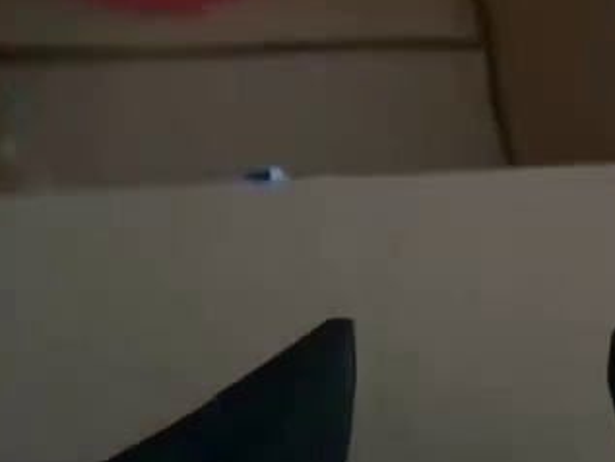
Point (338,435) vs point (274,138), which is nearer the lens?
point (338,435)
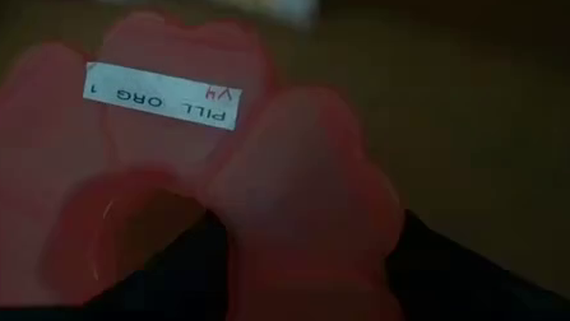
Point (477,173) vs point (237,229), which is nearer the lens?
point (237,229)
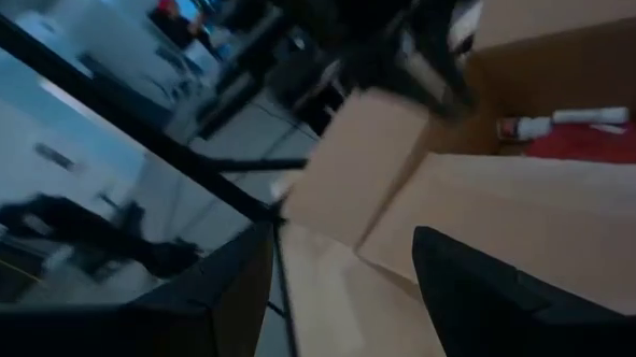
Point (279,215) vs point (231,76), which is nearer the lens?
point (279,215)
